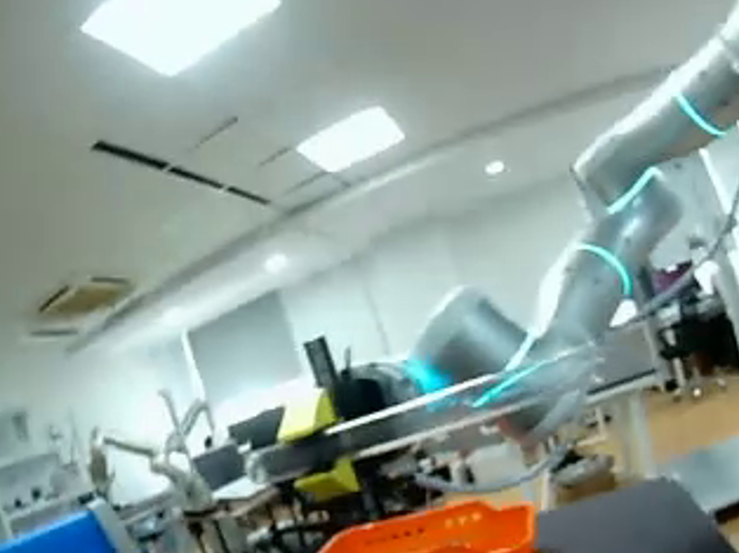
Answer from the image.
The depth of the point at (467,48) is two hundred seventy-one centimetres.
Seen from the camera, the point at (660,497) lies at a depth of fifty-nine centimetres.
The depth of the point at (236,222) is four hundred two centimetres.
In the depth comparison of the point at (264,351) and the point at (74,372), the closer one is the point at (74,372).
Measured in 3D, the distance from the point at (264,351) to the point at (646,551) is five hundred forty-eight centimetres.
